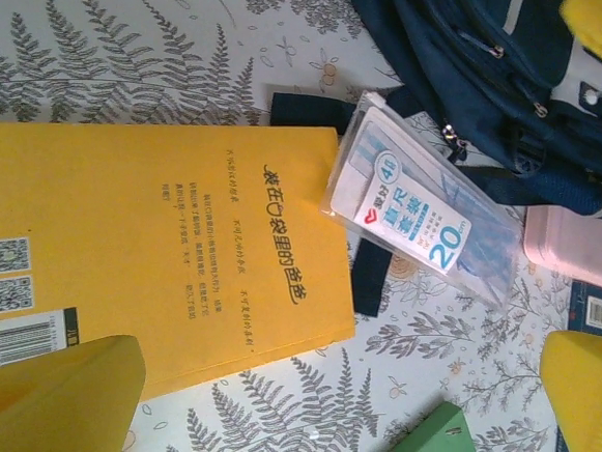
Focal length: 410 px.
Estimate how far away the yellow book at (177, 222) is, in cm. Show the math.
Real span ≈ 14.1 cm
Edges: (177, 126), (177, 389)
Apparent span = 389 - 126 = 263 px
Depth = focal length × real span / apparent span = 410 × 14.1 / 263 = 22.0 cm
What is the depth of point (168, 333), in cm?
21.1
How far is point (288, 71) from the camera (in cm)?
27.8
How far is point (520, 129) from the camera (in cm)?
31.7
